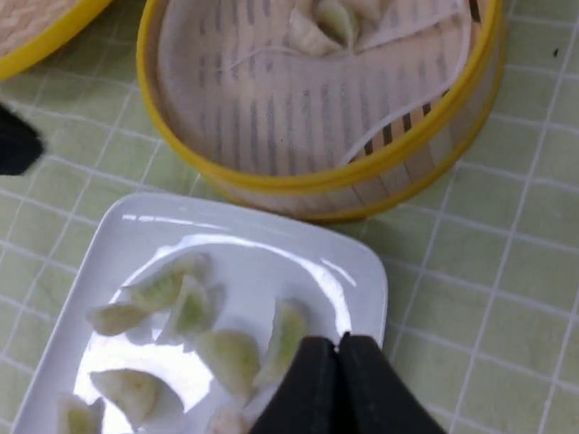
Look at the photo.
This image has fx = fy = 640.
Of the two, the point at (339,135) and the point at (517,400), which is closest to the camera? Reply in plain English.

The point at (517,400), by the look of it.

From the camera's point of view, which is nearer: the point at (354,288) or the point at (78,122)? Reply in plain English.

The point at (354,288) is closer.

What's the camera depth reading for the point at (462,310)? Reply in plain English.

Estimated at 0.407 metres.

Estimate depth: the point at (545,345). Reply in plain English.

I'd estimate 0.384 metres.

